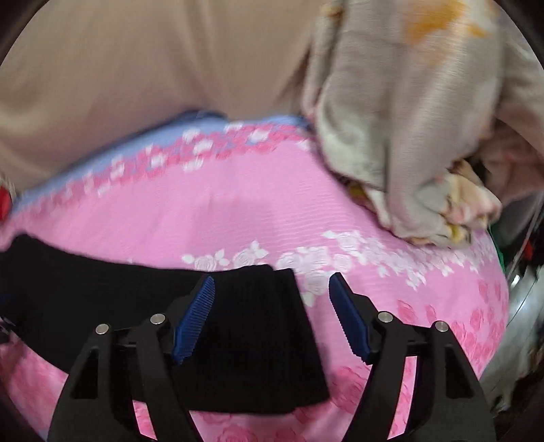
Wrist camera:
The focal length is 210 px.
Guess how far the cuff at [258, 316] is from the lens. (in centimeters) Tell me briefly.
From the lens, the cuff at [258, 316] is about 15.0 centimeters away.
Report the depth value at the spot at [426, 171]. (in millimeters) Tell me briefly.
Seen from the camera, the spot at [426, 171] lies at a depth of 172 millimeters.
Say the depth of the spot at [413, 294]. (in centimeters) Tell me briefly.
Relative to the camera, the spot at [413, 294] sits at a depth of 19.3 centimeters.
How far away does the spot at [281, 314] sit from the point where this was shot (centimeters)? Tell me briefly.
The depth of the spot at [281, 314] is 15.2 centimeters.
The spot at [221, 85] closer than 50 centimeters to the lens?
Yes
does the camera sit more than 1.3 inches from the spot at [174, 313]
Yes
